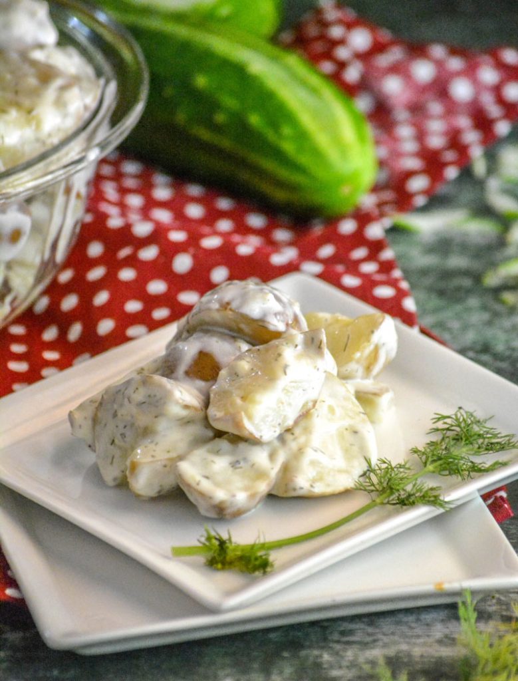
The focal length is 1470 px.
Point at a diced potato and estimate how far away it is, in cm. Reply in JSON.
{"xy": [326, 446], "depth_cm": 45.8}
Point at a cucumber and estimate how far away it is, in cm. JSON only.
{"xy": [250, 119], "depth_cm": 73.4}
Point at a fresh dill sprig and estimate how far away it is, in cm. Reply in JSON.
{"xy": [380, 489], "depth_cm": 45.5}
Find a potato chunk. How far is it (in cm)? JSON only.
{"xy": [245, 312], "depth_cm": 47.5}
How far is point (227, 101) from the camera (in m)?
0.743
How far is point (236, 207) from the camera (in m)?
0.748
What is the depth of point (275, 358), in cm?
45.8
